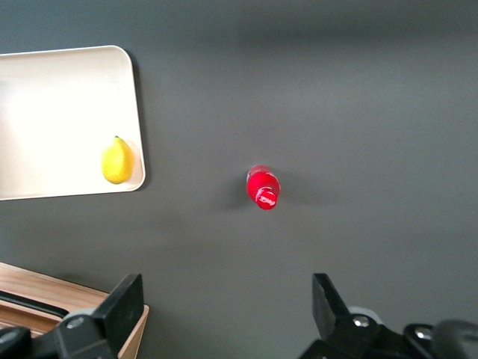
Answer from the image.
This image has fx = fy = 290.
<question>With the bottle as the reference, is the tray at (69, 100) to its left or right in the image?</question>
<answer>left</answer>
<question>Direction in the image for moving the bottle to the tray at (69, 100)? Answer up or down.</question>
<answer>up</answer>
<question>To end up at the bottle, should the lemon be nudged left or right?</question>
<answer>right</answer>
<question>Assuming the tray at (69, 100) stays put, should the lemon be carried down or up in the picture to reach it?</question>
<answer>up</answer>
